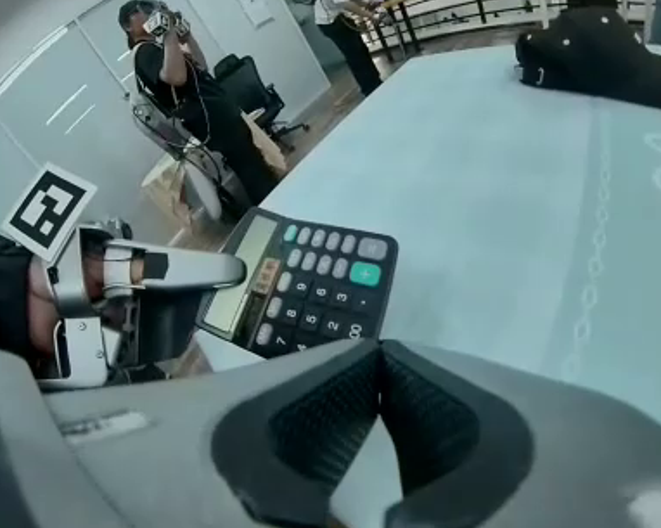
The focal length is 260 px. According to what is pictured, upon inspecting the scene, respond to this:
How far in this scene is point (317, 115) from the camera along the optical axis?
2.82 m

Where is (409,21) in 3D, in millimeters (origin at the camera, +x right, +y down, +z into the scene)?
(853, -2939, 2222)

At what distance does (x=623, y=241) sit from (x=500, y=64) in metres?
0.44

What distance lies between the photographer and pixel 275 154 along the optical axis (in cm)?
230.7

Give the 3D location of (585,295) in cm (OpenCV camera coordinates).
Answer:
(18.7, 3.4, 14.2)

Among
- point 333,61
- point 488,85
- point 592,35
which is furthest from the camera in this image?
point 333,61

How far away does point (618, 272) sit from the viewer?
0.13m

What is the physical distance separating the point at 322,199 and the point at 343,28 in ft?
7.54

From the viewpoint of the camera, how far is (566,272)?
0.516ft

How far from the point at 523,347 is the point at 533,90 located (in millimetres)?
382

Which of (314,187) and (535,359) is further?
(314,187)

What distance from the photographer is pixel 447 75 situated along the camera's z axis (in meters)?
0.41

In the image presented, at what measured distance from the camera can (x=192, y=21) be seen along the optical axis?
1.96 meters

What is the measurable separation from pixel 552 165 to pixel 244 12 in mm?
3671

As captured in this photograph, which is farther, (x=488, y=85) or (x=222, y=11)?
(x=222, y=11)

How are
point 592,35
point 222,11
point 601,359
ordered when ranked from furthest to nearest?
point 222,11 → point 592,35 → point 601,359

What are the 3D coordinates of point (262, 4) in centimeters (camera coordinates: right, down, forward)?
(-101.9, -306.0, 224.3)

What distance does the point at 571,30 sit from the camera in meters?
0.17

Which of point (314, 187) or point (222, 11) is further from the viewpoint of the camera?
point (222, 11)

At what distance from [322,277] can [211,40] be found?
338.2cm

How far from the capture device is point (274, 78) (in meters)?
2.78

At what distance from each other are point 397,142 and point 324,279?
0.877 ft

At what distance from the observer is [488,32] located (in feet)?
6.46
